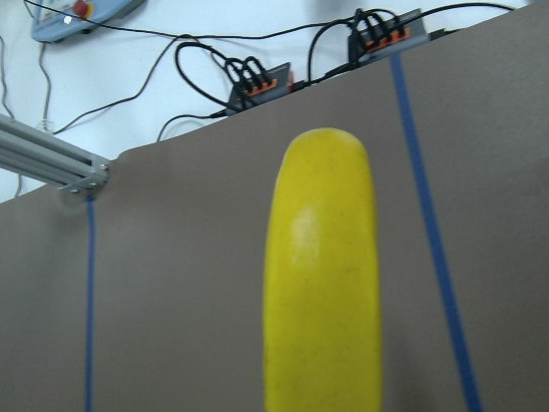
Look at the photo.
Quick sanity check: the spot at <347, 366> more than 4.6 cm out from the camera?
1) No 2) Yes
2
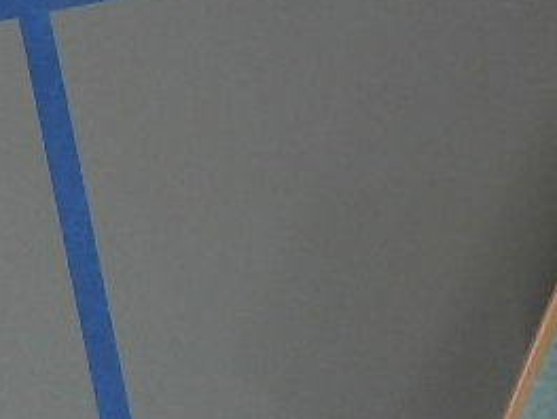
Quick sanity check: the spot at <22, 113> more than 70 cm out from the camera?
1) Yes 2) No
2
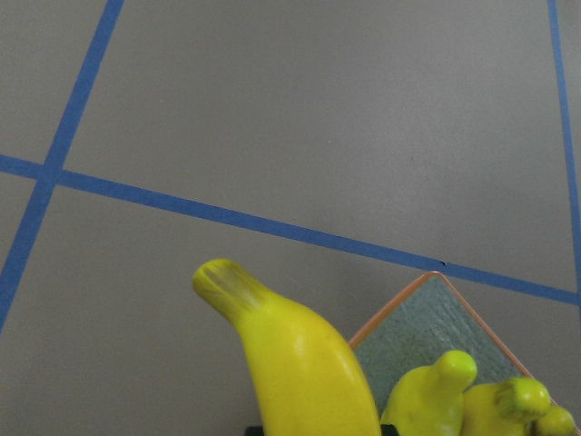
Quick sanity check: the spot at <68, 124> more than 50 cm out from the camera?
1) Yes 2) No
2
